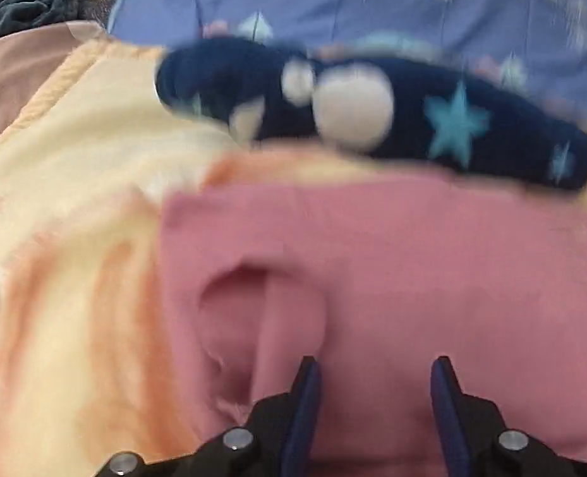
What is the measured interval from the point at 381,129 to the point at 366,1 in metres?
0.658

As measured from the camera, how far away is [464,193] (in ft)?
0.723

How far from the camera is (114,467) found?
0.069 metres

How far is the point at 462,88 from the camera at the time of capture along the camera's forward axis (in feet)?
0.833

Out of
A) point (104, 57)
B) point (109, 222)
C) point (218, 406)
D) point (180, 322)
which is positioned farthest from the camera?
point (104, 57)

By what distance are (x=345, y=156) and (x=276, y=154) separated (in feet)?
0.196

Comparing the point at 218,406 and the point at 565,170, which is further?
the point at 565,170

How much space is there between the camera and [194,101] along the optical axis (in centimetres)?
28.4

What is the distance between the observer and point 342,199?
0.671 feet

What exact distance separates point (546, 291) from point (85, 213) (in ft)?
0.791

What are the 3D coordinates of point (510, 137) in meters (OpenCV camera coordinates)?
(0.162, -0.081, 0.254)

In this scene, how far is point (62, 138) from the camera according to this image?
0.291 meters

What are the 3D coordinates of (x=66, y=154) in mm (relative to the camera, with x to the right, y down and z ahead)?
(-189, -70, 272)

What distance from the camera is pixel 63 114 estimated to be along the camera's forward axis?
1.058 ft

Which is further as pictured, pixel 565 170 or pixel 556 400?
pixel 565 170

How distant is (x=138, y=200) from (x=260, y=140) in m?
0.128

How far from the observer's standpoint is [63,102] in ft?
1.135

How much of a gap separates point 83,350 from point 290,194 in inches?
5.01

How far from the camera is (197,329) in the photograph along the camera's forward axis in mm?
139

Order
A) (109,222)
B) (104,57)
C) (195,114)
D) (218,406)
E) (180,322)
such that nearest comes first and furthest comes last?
1. (218,406)
2. (180,322)
3. (109,222)
4. (195,114)
5. (104,57)

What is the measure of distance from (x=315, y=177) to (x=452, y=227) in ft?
0.296

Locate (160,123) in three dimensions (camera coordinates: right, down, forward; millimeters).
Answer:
(-121, -101, 319)
